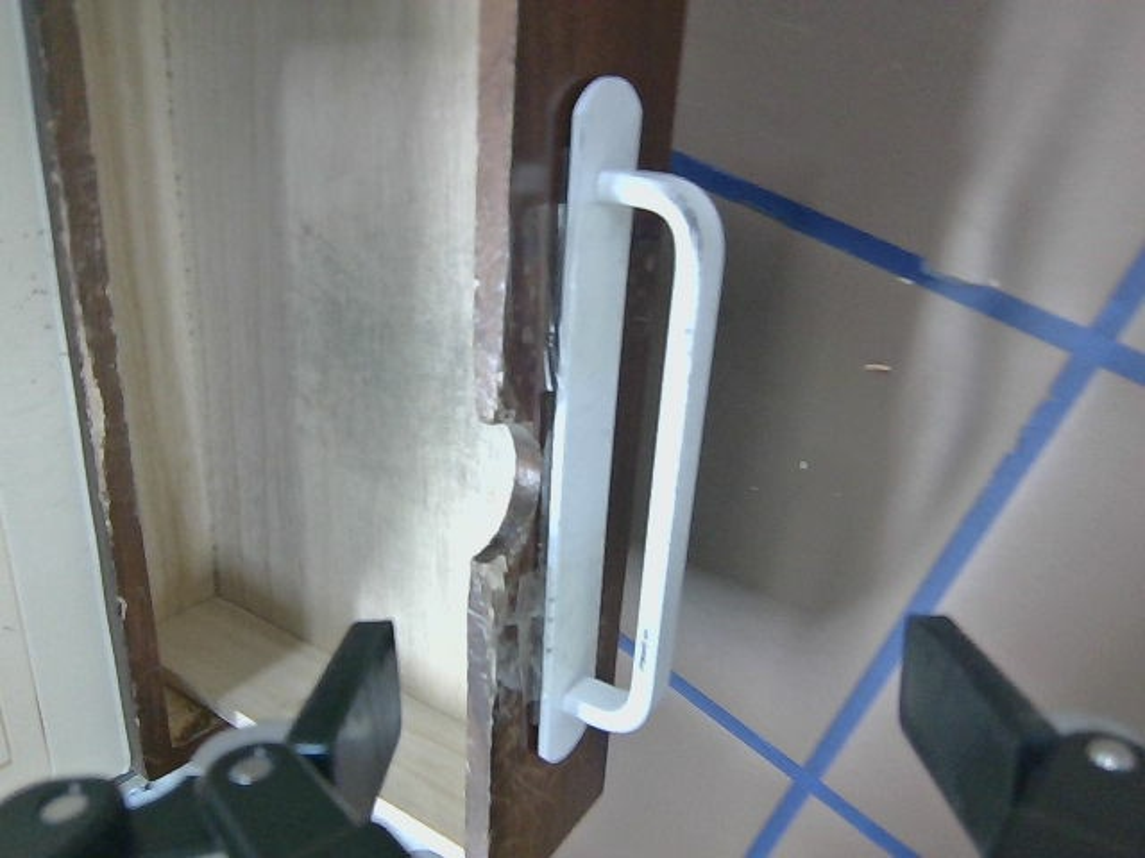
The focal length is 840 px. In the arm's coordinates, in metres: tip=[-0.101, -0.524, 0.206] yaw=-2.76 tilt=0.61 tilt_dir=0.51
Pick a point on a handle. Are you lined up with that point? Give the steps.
Handle: at (605, 188)
Spot straight below the gripper: (933, 402)
Gap right in the picture: about -0.044 m
Gap up in the picture: about 0.080 m
Picture right, in the arm's axes = (cos(yaw), sin(yaw)) = (cos(-2.76), sin(-2.76)) = (-0.928, -0.372)
Picture up, in the arm's axes = (-sin(yaw), cos(yaw)) = (0.372, -0.928)
Move = gap right * picture right + gap up * picture up = -0.044 * (-0.928, -0.372) + 0.080 * (0.372, -0.928) = (0.071, -0.058) m
Goal = tip + move = (-0.101, -0.524) + (0.071, -0.058) = (-0.030, -0.582) m
Distance to move = sqrt(0.071^2 + (-0.058)^2) = 0.092 m
Lined up (within 0.02 m)? 0.092 >= 0.02, so no
